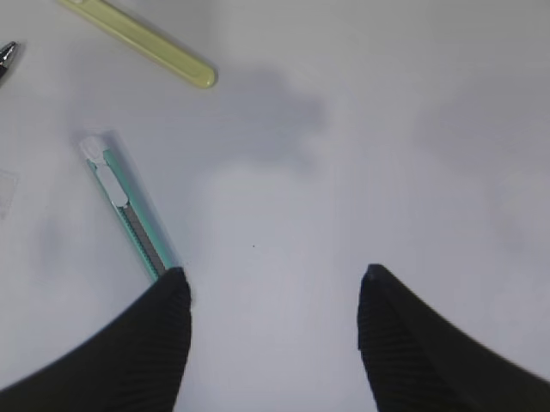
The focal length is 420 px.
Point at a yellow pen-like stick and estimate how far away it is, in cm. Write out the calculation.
Pixel: (142, 44)
Endpoints: (133, 46), (146, 25)
Size in pixels = √((146 - 133)² + (46 - 25)²) = 25 px
True size ≈ 1.6 cm
Depth = focal length × true size / size in pixels = 420 × 1.6 / 25 = 26.9 cm
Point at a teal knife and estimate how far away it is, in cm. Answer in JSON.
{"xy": [130, 207], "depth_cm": 27.1}
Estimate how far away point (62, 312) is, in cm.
27.9
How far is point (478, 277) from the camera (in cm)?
29.7
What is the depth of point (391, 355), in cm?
9.3
